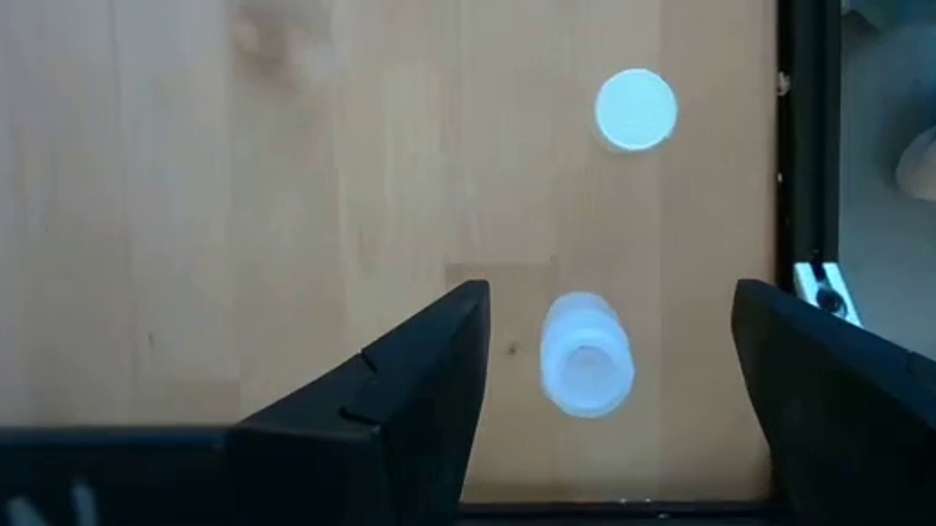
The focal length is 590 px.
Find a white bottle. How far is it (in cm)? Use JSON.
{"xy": [588, 362], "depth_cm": 19.8}
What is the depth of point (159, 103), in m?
0.255
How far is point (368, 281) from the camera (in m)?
0.258
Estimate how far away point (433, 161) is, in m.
0.256
